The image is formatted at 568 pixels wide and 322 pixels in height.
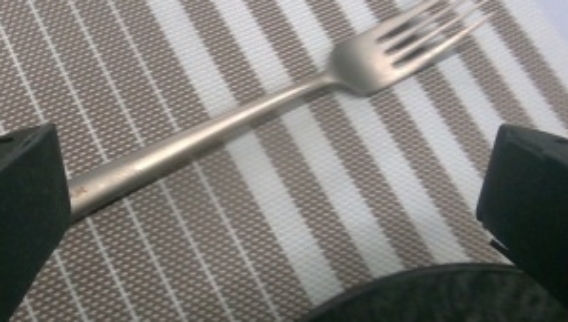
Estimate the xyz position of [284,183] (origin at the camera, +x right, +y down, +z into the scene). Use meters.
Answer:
(0.000, 0.008, 0.141)

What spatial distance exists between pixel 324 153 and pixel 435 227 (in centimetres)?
4.6

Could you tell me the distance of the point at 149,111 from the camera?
139 millimetres

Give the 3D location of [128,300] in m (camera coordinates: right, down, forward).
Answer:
(-0.047, 0.042, 0.120)

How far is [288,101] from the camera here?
15.1 centimetres

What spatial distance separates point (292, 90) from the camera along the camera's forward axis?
15.1cm

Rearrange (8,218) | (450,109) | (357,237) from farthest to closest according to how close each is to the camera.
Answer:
1. (450,109)
2. (357,237)
3. (8,218)

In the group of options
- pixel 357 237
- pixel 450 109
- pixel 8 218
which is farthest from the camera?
pixel 450 109

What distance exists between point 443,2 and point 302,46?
0.07m

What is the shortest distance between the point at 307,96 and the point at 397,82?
36 mm

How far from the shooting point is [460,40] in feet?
0.57

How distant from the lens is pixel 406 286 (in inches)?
4.53

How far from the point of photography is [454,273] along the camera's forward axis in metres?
0.12

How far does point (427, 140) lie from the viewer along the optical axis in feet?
0.52

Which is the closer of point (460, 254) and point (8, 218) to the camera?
point (8, 218)

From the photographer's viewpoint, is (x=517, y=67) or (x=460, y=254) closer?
(x=460, y=254)

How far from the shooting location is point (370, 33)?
0.540 ft

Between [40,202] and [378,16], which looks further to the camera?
[378,16]

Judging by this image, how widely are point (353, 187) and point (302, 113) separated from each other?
0.105 feet

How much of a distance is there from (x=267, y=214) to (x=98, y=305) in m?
0.06

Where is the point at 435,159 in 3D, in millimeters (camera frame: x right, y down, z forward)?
(55, -1, 156)

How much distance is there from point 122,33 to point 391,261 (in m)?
0.12

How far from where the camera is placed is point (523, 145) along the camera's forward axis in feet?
0.27
